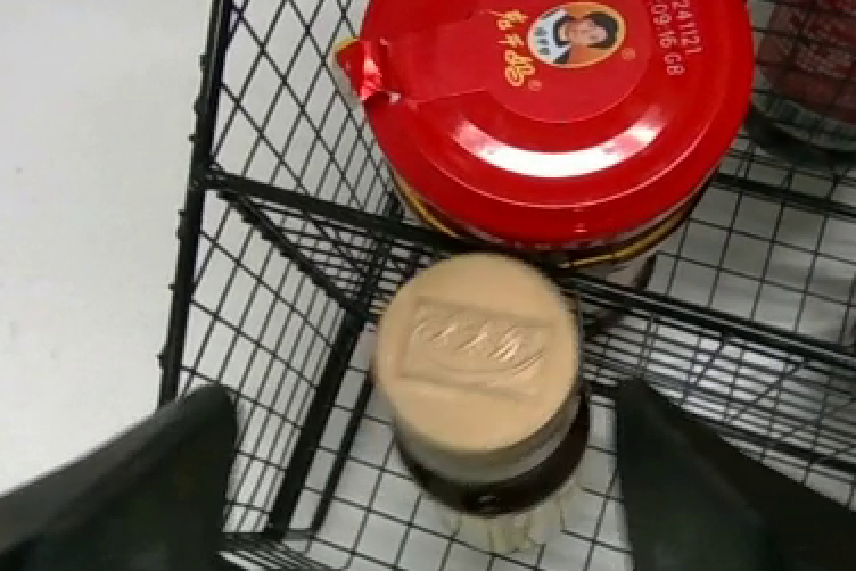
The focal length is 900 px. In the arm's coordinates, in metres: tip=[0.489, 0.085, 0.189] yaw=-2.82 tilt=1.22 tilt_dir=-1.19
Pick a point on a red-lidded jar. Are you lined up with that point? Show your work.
Red-lidded jar: at (547, 51)
Spot straight below the gripper: (423, 400)
Gap right in the picture: about 0.024 m
Gap up in the picture: about 0.052 m
Picture right, in the arm's axes = (cos(yaw), sin(yaw)) = (cos(-2.82), sin(-2.82)) = (-0.949, -0.316)
Picture up, in the arm's axes = (-sin(yaw), cos(yaw)) = (0.316, -0.949)
Move = gap right * picture right + gap up * picture up = 0.024 * (-0.949, -0.316) + 0.052 * (0.316, -0.949) = (-0.006, -0.057) m
Goal = tip + move = (0.489, 0.085) + (-0.006, -0.057) = (0.483, 0.028) m
Distance to move = sqrt((-0.006)^2 + (-0.057)^2) = 0.057 m
Lined up (within 0.02 m)? 0.057 >= 0.02, so no
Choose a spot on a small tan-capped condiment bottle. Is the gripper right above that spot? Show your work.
Small tan-capped condiment bottle: at (479, 358)
Spot straight below the gripper: (423, 400)
Gap right in the picture: about 0.013 m
Gap up in the picture: about -0.001 m
Picture right, in the arm's axes = (cos(yaw), sin(yaw)) = (cos(-2.82), sin(-2.82)) = (-0.949, -0.316)
Picture up, in the arm's axes = (-sin(yaw), cos(yaw)) = (0.316, -0.949)
Move = gap right * picture right + gap up * picture up = 0.013 * (-0.949, -0.316) + (-0.001) * (0.316, -0.949) = (-0.013, -0.003) m
Goal = tip + move = (0.489, 0.085) + (-0.013, -0.003) = (0.476, 0.082) m
Distance to move = sqrt((-0.013)^2 + (-0.003)^2) = 0.013 m
Lined up (within 0.02 m)? 0.013 < 0.02, so yes
